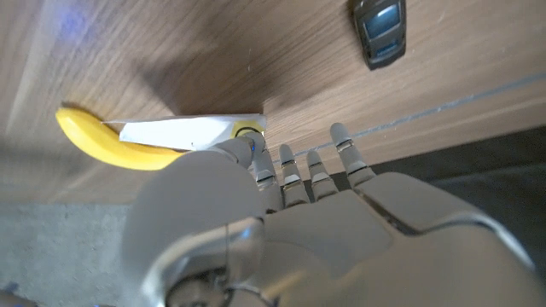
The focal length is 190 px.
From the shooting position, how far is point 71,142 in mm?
261

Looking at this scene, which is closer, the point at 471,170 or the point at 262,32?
the point at 262,32

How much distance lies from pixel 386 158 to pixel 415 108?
0.253 metres

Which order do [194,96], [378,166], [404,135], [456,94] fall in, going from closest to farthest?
1. [194,96]
2. [456,94]
3. [404,135]
4. [378,166]

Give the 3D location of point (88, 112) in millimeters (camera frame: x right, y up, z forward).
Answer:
(-195, 45, 205)

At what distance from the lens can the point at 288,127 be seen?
0.941 ft

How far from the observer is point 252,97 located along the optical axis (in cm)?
21.2

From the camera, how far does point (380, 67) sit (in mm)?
167

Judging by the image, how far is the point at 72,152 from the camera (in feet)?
0.935

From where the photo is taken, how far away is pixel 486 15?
0.498 feet

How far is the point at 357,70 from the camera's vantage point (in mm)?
191

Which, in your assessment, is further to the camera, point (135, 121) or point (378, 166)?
point (378, 166)

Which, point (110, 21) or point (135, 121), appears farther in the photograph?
point (135, 121)

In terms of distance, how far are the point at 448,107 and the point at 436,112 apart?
0.015 m

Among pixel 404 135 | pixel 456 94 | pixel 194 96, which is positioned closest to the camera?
pixel 194 96

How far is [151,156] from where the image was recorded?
284mm

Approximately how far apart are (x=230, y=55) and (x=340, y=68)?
10.6 centimetres

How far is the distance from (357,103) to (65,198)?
762 mm

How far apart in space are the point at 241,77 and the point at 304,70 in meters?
0.061

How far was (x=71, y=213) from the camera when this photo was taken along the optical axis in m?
0.638

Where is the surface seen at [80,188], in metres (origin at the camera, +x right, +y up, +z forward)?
(-0.455, -0.066, 0.458)

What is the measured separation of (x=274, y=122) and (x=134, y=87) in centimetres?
16.2

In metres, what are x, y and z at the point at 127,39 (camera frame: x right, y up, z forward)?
(-0.102, 0.079, 0.137)
